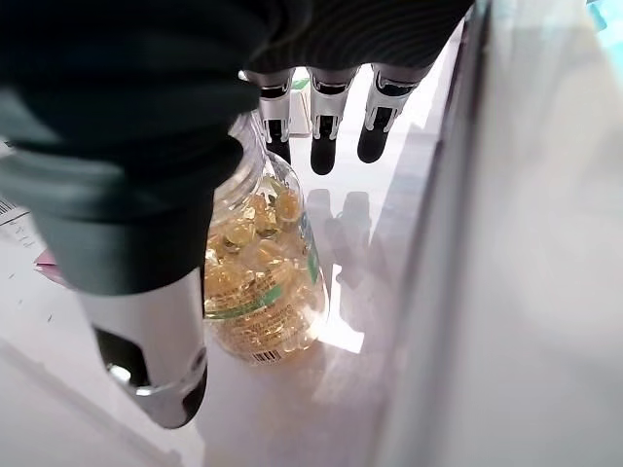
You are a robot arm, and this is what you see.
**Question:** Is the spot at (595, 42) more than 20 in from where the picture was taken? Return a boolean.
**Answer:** false

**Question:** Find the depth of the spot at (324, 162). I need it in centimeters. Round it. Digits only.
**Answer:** 17

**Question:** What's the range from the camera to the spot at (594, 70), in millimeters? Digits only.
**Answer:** 285

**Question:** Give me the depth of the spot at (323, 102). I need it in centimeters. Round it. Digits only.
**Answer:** 13

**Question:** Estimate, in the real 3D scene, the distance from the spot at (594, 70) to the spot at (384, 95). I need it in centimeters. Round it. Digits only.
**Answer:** 31

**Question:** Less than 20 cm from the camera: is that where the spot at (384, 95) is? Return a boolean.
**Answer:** true

